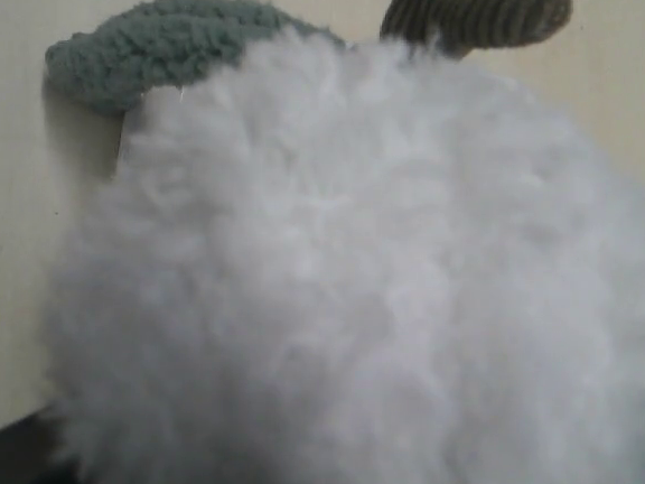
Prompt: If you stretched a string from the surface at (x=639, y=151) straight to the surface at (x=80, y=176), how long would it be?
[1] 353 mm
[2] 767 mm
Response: 1

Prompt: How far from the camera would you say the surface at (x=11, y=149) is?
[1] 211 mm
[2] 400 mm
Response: 1

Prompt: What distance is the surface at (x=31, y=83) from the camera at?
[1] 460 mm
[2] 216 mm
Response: 2

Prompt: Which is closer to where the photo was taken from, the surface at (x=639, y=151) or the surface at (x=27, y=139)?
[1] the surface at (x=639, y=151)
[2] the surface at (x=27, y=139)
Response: 2

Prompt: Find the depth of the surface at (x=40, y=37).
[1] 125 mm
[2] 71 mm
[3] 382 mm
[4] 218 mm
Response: 4

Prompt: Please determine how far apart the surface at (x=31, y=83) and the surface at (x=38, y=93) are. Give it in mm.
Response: 4 mm

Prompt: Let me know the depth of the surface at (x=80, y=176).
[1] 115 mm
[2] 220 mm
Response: 2

